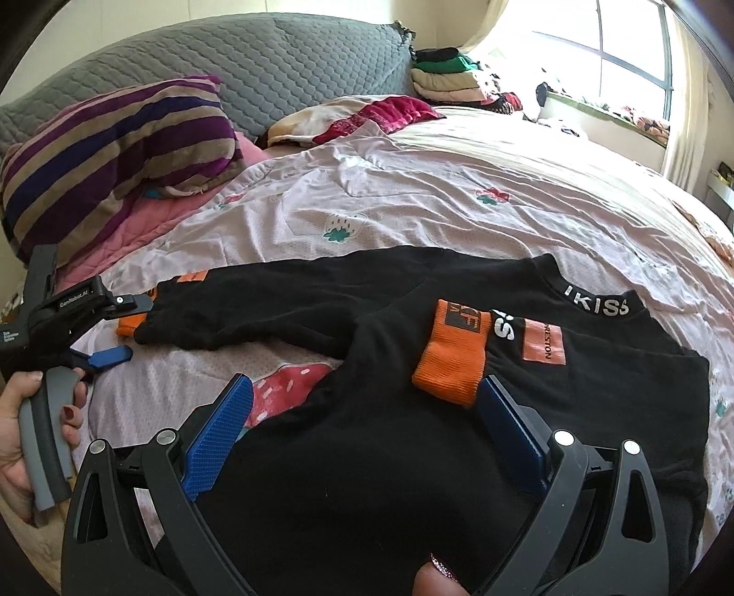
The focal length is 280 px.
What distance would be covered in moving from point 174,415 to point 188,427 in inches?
6.26

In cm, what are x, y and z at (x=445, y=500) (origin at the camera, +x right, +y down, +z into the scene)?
(4.5, 11.1, 12.3)

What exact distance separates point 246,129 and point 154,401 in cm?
89.3

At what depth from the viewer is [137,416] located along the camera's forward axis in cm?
17.5

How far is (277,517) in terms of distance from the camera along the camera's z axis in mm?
118

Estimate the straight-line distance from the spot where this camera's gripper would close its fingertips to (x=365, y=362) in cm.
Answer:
6.8

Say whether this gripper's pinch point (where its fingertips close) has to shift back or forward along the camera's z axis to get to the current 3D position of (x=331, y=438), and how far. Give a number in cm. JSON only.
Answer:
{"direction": "forward", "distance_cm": 2.7}

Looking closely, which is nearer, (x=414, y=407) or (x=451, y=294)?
(x=414, y=407)

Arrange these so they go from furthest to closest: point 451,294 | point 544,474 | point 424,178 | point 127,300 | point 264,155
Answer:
point 264,155 → point 424,178 → point 451,294 → point 127,300 → point 544,474

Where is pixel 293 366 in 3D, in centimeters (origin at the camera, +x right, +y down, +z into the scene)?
(-5.4, 5.0, 20.8)

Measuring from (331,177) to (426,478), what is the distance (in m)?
0.51

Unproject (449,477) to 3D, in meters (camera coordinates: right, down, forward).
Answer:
(0.049, 0.102, 0.135)

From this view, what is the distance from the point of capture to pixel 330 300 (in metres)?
0.25

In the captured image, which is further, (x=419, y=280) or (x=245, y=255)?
(x=245, y=255)

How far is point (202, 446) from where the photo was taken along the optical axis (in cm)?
6.7

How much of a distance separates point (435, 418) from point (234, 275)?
0.26 metres

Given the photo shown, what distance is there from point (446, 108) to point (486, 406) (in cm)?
163.2

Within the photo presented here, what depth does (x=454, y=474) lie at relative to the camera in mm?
137

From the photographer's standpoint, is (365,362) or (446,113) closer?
(365,362)

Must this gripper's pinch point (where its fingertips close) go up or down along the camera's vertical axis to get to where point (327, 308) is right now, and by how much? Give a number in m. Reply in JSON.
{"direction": "up", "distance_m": 0.030}

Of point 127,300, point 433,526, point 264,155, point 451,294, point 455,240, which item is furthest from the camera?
point 264,155

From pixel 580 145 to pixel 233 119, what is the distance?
1.41 metres

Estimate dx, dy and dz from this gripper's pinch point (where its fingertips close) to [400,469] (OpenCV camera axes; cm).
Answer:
(2.0, 6.0, 1.1)

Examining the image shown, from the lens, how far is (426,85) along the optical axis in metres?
1.38

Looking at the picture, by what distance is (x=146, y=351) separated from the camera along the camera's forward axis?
23.0cm

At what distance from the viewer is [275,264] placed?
12.67 inches

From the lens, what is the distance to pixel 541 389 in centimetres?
18.3
